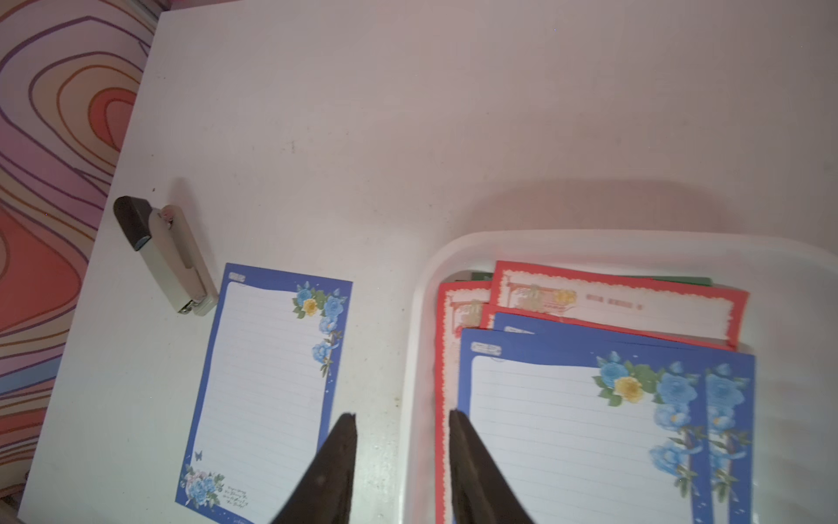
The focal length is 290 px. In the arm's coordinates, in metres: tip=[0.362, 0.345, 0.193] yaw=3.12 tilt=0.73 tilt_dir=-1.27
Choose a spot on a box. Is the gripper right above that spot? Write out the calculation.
Box: at (420, 317)
Going straight down, the gripper lands at: (461, 367)
Gap right in the image ≈ -0.028 m
Gap up in the image ≈ 0.039 m
Image right, in the arm's axes = (cos(yaw), sin(yaw)) = (cos(3.12), sin(3.12)) = (-1.000, 0.022)
Image up, in the arm's axes = (-sin(yaw), cos(yaw)) = (-0.022, -1.000)
Move = gap right * image right + gap up * image up = -0.028 * (-1.000, 0.022) + 0.039 * (-0.022, -1.000) = (0.027, -0.040) m
Target = tip + move = (0.362, 0.345) + (0.027, -0.040) = (0.389, 0.305) m
Distance to move = sqrt(0.027^2 + (-0.040)^2) = 0.048 m
Lined up (within 0.02 m)? 0.048 >= 0.02, so no
